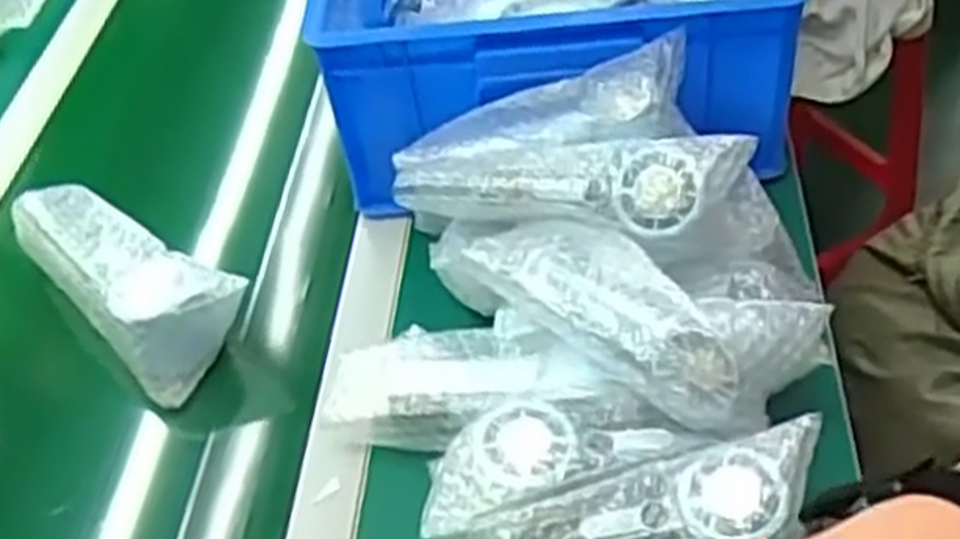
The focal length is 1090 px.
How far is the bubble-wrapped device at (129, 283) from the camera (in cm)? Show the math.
Endpoints: (11, 221), (225, 343)
True size ~ 16.9 cm
Size in pixels = sqrt((225 - 11)**2 + (343 - 221)**2) = 246 px
Distance from the camera = focal length * true size / size in pixels = 1090 * 16.9 / 246 = 74.9 cm
